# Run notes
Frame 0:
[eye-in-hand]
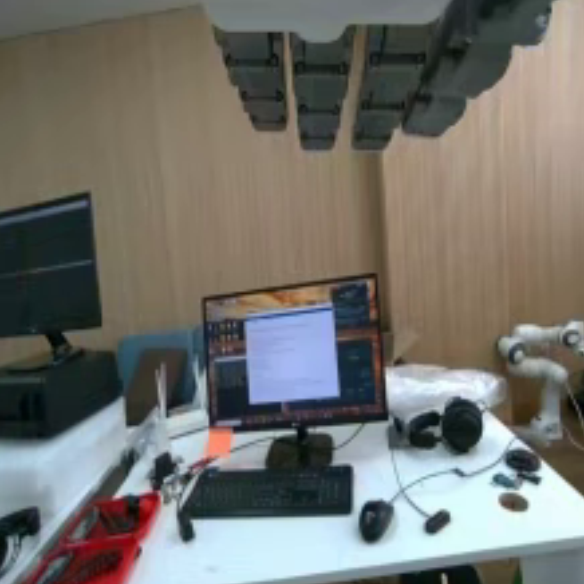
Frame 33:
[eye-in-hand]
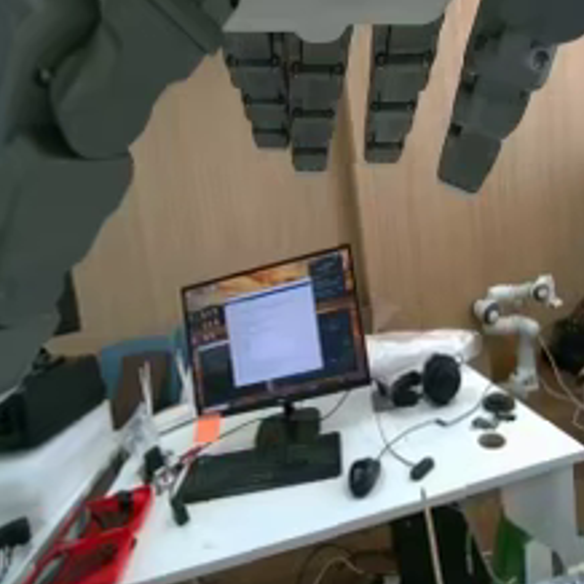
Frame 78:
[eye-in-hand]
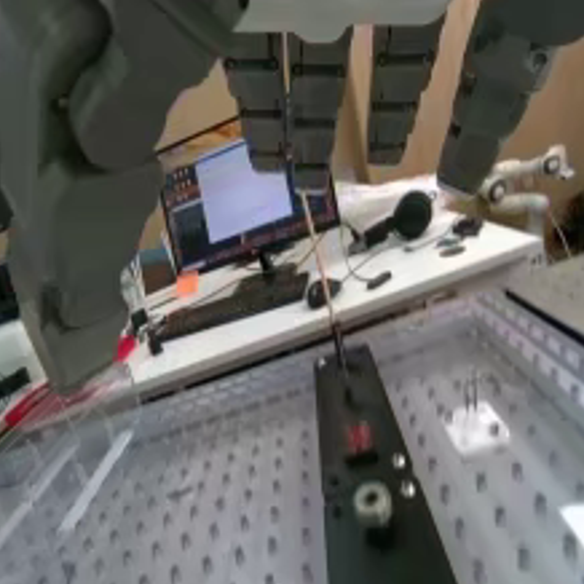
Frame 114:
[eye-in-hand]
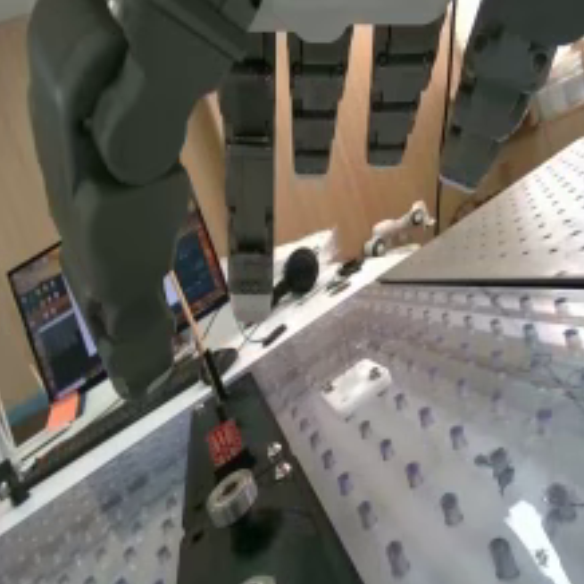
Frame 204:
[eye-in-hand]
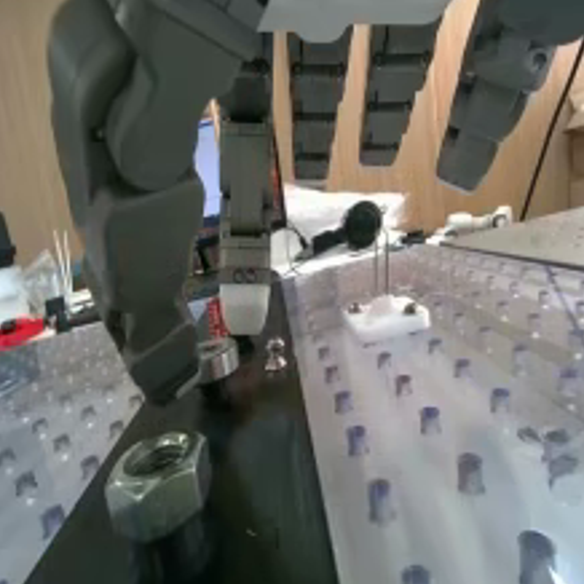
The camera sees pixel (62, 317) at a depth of 822 mm.
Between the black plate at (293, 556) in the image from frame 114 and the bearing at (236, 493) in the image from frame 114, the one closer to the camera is the black plate.
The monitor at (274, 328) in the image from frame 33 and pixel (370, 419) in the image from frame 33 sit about 351 mm from each other.
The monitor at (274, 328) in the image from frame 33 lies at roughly 1106 mm from the camera.
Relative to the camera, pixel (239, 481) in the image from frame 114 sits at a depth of 174 mm.
